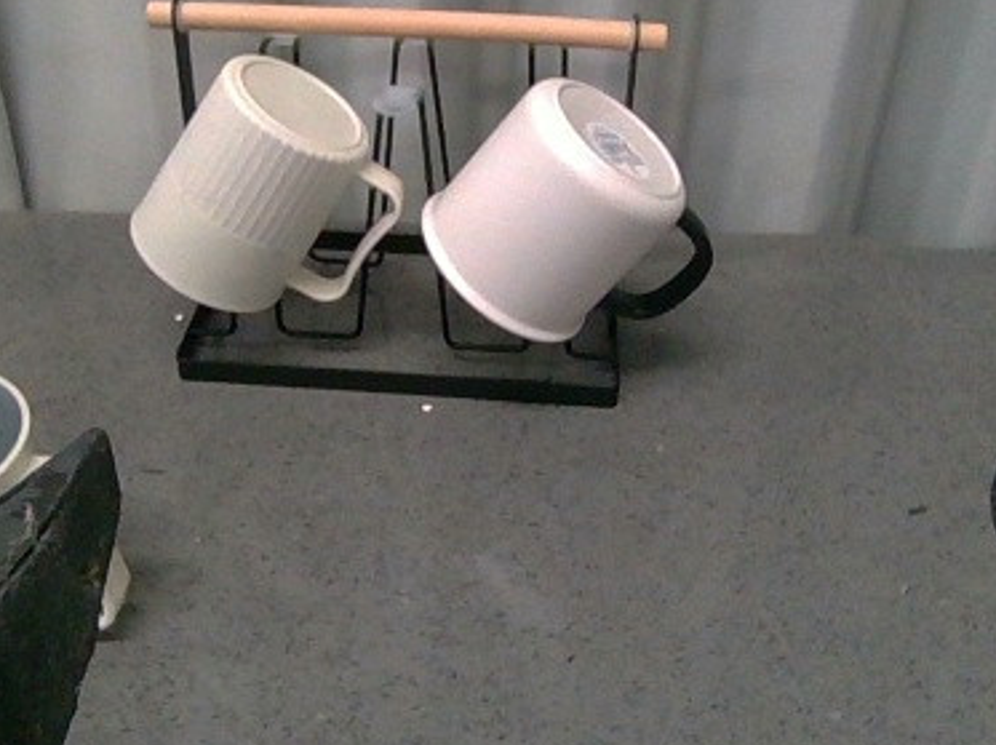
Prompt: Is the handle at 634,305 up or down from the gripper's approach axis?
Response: Shift down.

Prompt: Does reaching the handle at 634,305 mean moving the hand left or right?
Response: Right, no doubt.

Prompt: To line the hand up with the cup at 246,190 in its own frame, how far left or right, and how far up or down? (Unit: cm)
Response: Move the gripper 9.7 cm left and 15.3 cm down.

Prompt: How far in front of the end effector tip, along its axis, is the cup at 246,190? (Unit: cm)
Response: 33.3 cm.

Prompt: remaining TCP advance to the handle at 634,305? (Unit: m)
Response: Roughly 0.352 m ahead of the tips.

